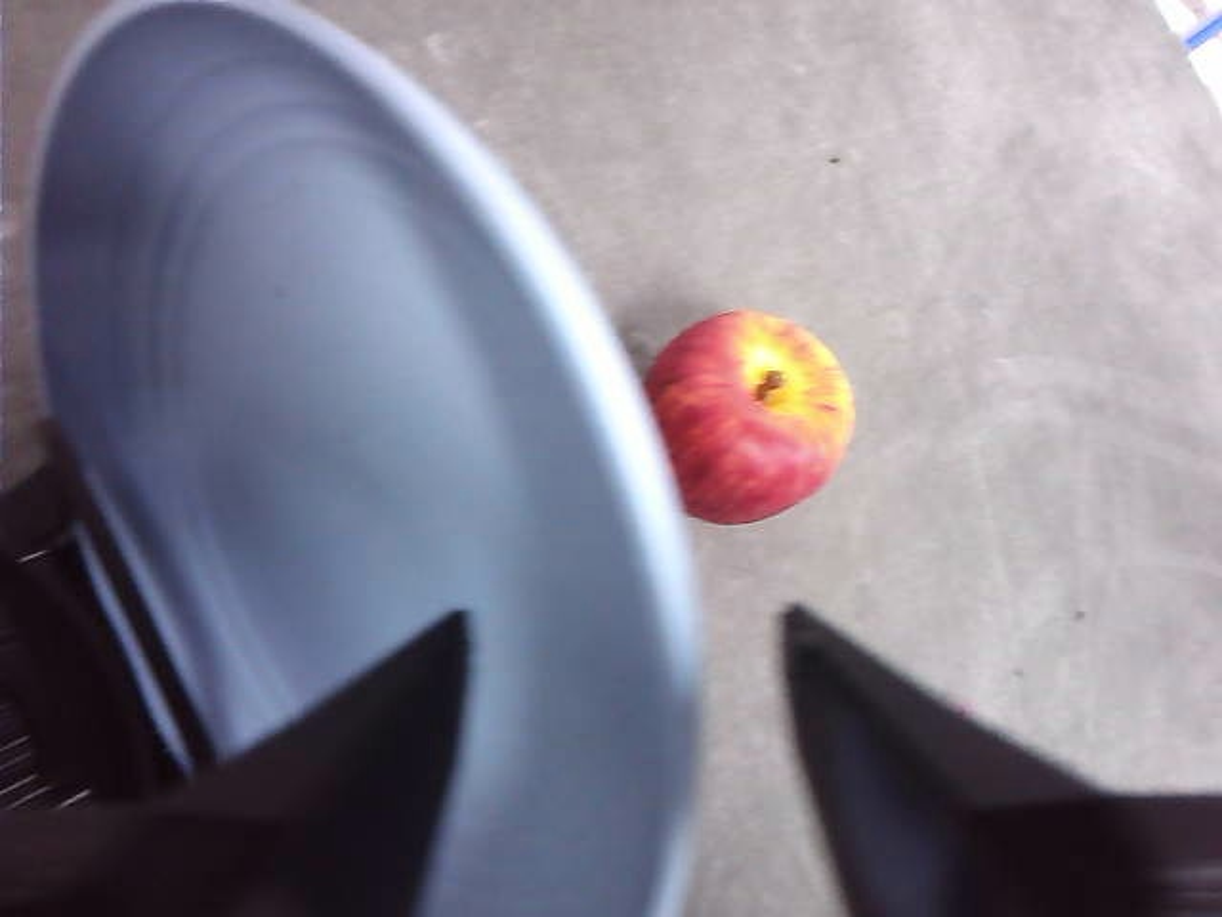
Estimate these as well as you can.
If the camera had to face the plate located at (346, 392) squarely, which way would it rotate, left or right?
A: right B: left
Answer:
B
Splitting the image down the middle and listing items per half, on which half's list, left or right, does the plate located at (346, 392) appear?
A: left B: right
Answer:
A
